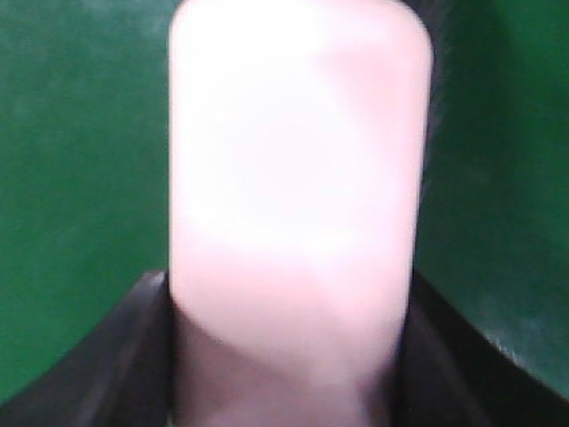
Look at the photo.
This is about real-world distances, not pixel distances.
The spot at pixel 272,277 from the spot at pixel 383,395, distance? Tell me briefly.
About 29 millimetres, straight-line.
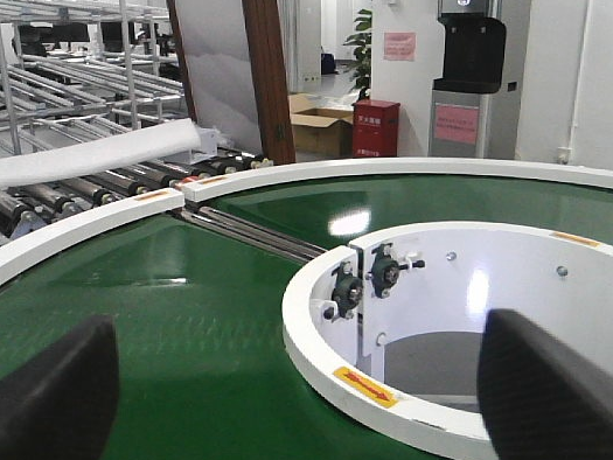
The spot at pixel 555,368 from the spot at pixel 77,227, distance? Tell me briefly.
About 1148 millimetres, straight-line.
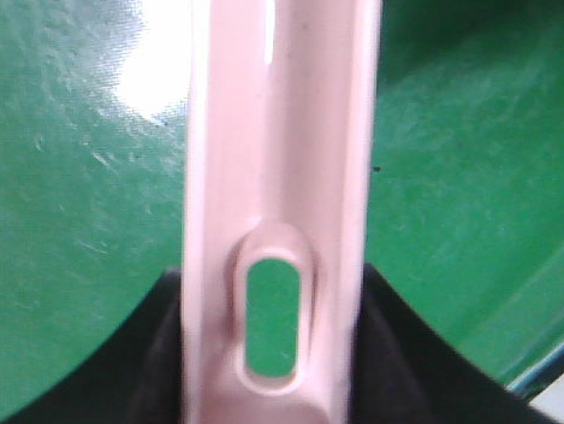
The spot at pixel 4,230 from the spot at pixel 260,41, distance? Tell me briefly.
About 170 millimetres, straight-line.
